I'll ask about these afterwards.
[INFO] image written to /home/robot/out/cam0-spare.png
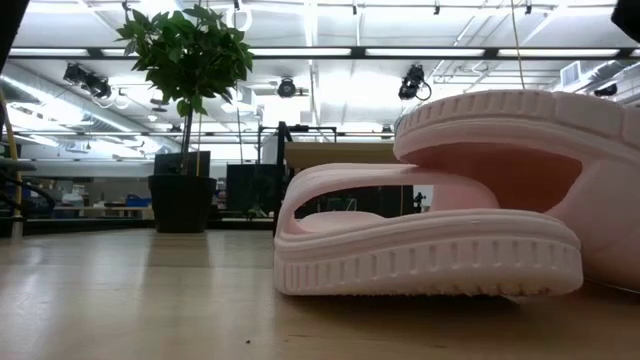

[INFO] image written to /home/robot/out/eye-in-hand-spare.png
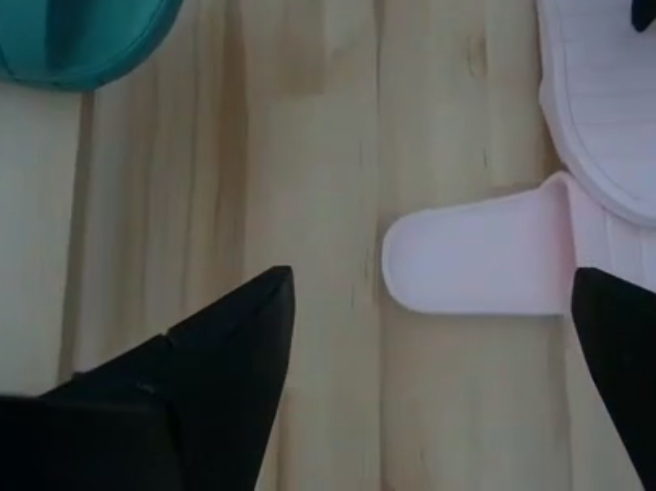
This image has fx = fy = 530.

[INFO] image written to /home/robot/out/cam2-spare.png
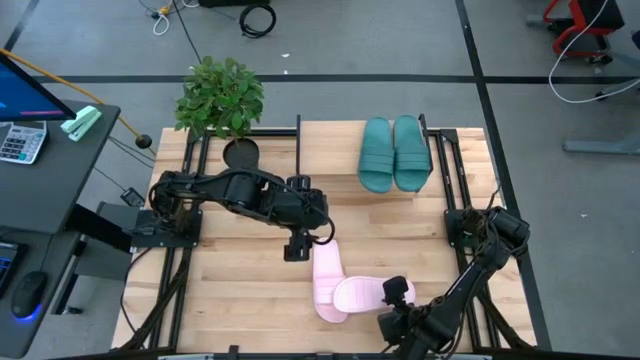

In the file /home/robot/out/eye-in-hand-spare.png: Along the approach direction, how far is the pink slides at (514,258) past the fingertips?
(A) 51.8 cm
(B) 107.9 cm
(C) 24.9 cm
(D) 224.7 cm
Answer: C
